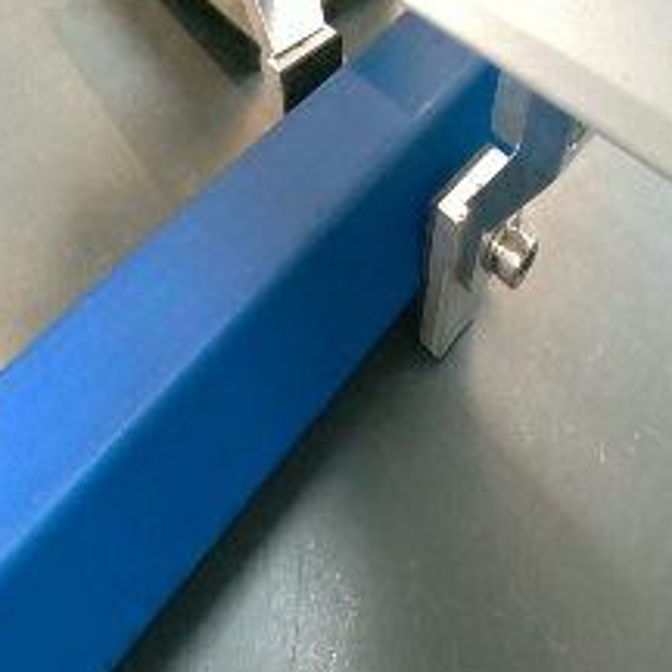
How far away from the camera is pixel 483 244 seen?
0.410 feet

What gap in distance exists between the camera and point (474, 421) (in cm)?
12.9

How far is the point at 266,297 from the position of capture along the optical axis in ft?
0.338

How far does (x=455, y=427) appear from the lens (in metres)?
0.128

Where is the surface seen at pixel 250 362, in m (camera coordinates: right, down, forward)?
(-0.018, 0.004, 0.105)

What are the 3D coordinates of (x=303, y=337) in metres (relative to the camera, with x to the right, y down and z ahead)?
(-0.008, 0.000, 0.114)

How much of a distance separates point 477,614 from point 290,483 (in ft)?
0.165

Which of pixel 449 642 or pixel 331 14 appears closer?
pixel 449 642

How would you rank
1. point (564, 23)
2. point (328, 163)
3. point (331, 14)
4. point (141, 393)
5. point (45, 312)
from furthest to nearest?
point (331, 14) > point (45, 312) > point (328, 163) > point (141, 393) > point (564, 23)

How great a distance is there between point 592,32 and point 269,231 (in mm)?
69

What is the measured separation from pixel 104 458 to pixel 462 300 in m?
0.091

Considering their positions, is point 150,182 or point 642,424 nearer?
point 642,424

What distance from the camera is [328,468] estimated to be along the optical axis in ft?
0.412

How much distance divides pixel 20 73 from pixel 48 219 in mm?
70

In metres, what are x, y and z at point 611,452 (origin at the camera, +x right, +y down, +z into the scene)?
(0.071, 0.023, 0.122)

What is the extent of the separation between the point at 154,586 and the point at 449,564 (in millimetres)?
67

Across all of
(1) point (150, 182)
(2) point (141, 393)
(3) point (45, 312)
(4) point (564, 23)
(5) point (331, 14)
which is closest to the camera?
(4) point (564, 23)

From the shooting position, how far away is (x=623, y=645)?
0.104 metres

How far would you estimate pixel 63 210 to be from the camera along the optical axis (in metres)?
0.169

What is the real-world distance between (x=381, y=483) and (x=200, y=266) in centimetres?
5.9

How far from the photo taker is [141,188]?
171 millimetres

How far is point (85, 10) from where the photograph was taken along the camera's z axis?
0.219m

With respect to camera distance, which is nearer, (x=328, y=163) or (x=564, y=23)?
(x=564, y=23)
